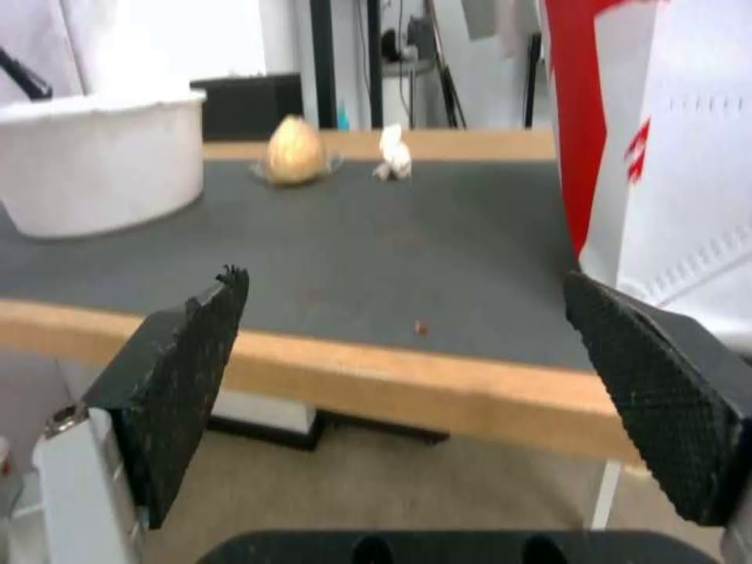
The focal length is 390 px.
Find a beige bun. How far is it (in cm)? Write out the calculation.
Position in the image: (296, 155)
Opposite edges: (266, 154), (322, 144)
Apparent size = sqrt((322 - 266)^2 + (154 - 144)^2) = 57 px
Actual size ≈ 7.3 cm
Depth = focal length * actual size / apparent size = 390 * 7.3 / 57 = 49.9 cm
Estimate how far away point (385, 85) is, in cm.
185.4
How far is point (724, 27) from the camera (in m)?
0.173
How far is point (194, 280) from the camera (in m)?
0.326
